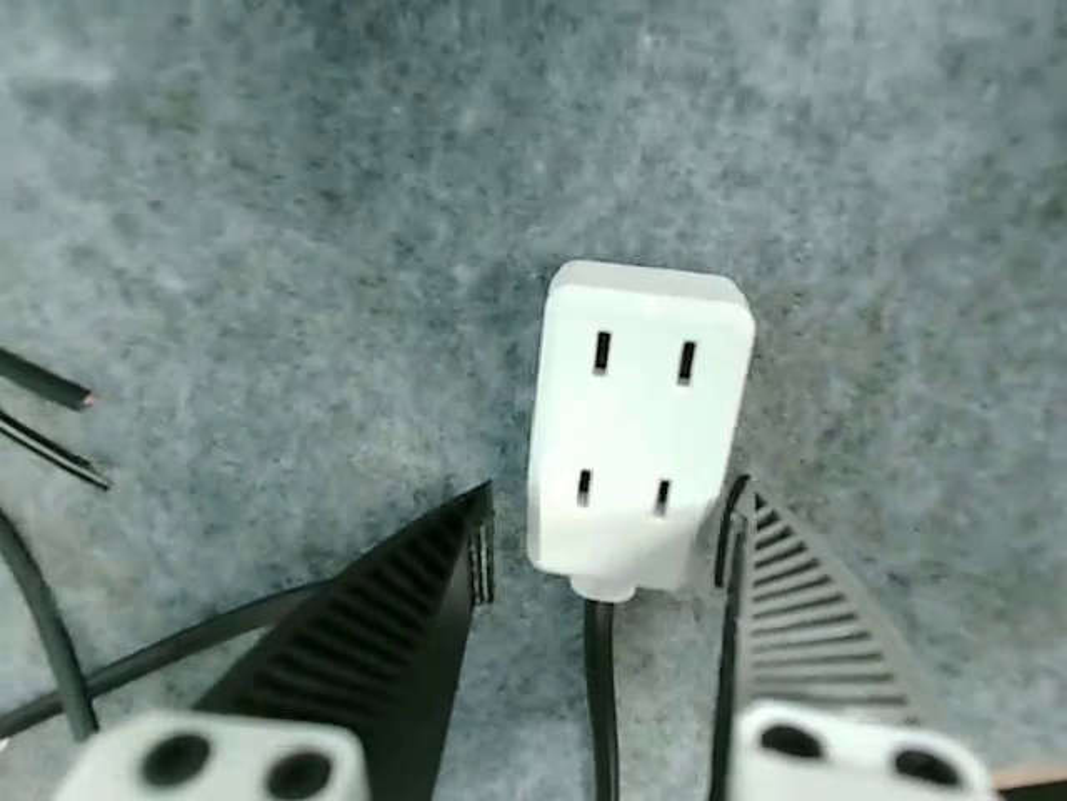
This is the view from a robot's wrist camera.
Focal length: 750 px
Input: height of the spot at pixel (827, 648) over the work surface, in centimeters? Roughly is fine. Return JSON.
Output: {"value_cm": 5}
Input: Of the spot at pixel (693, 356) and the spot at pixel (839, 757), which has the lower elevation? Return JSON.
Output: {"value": "spot at pixel (693, 356)"}
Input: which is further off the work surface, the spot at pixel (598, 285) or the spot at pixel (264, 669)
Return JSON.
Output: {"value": "spot at pixel (264, 669)"}
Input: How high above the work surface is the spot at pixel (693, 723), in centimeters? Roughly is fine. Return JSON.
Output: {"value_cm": 0}
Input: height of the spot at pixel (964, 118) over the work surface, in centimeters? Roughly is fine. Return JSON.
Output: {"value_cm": 0}
